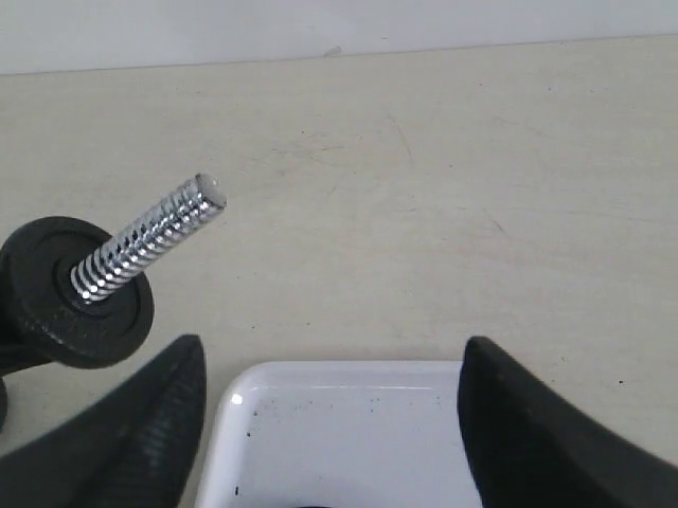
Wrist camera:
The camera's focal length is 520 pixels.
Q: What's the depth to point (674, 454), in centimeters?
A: 26.7
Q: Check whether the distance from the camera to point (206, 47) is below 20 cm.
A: No
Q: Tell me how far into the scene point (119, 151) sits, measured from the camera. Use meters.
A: 0.549
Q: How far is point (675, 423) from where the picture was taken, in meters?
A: 0.275
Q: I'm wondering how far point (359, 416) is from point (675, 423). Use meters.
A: 0.169
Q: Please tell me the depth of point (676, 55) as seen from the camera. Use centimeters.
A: 44.7
